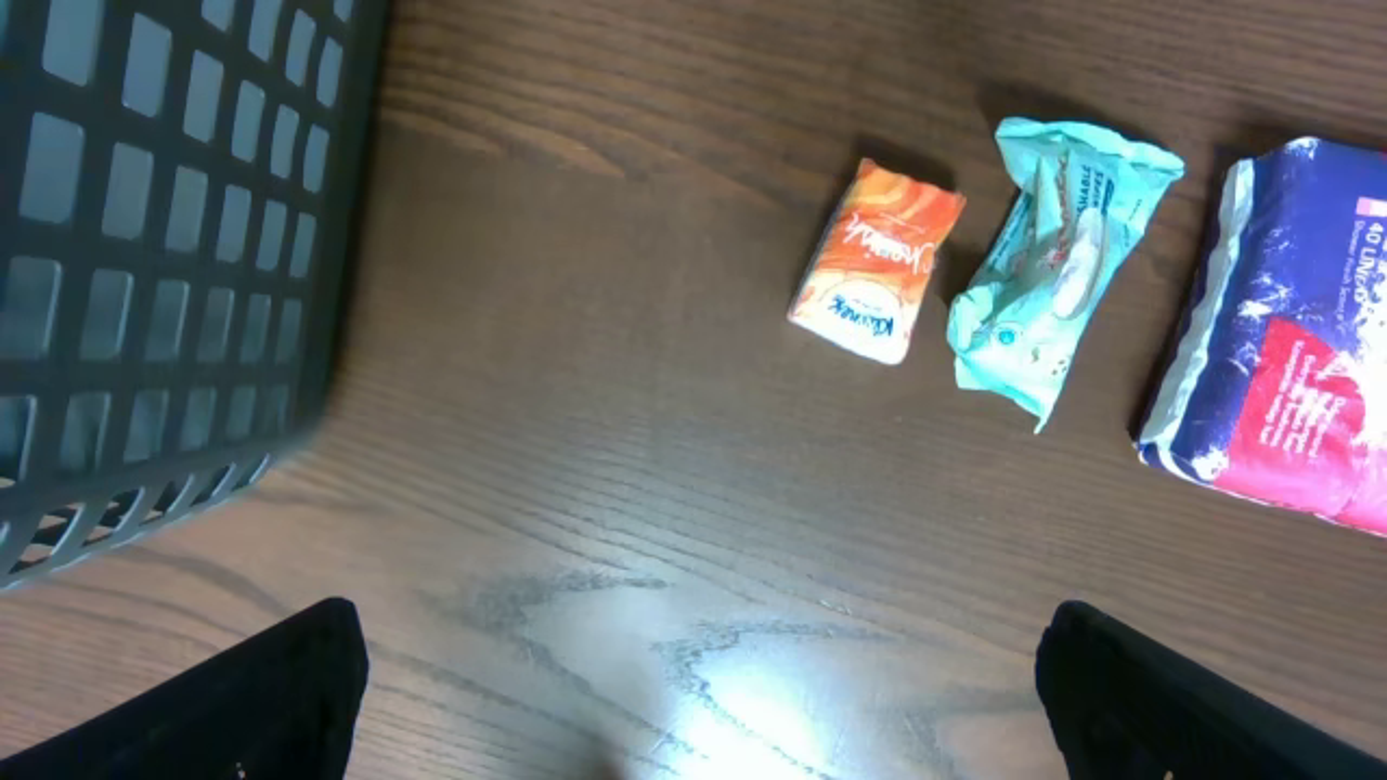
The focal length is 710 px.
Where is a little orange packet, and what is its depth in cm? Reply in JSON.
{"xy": [863, 282], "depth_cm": 28.5}
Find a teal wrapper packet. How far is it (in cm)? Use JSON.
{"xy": [1091, 176], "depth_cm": 27.1}
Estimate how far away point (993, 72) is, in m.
0.312
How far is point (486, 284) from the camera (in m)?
0.336
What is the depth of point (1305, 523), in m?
0.302
